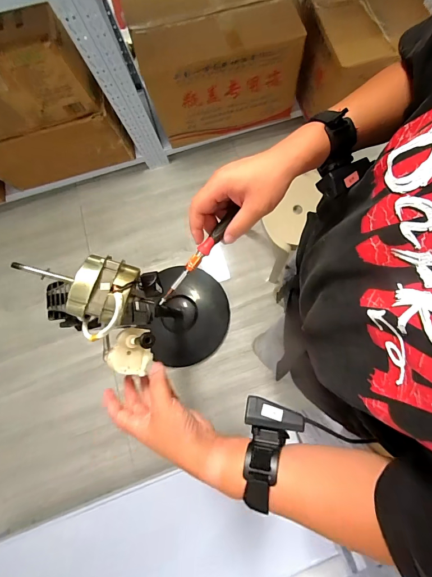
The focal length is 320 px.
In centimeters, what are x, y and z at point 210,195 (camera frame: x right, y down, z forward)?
(-0.4, -10.3, 32.9)

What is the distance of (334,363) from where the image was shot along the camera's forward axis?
403 mm

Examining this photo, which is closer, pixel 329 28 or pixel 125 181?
pixel 329 28

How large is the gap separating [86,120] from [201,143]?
0.505 meters

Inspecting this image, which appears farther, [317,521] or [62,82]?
[62,82]

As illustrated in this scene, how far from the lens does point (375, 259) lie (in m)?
0.282

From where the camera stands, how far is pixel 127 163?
1.439 m

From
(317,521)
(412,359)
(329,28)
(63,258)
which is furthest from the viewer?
(63,258)

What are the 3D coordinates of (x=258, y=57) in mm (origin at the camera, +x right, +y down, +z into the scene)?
(153, -826, 978)

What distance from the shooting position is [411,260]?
0.811 feet

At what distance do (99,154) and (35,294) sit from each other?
666 mm

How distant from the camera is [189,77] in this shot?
1008mm

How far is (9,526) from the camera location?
143.4 cm

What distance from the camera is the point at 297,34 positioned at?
95.6 cm

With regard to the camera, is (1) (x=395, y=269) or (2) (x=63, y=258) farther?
(2) (x=63, y=258)

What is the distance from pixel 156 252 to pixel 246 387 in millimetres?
703

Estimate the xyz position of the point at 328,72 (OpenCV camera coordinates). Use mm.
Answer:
(458, -882, 1105)

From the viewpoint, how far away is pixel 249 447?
0.395m

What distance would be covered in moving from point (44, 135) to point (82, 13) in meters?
0.512

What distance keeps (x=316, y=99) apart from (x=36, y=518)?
1942 millimetres

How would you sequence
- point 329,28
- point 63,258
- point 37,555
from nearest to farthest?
point 329,28
point 37,555
point 63,258

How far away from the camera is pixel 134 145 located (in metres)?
1.322

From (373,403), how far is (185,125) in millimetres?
1266
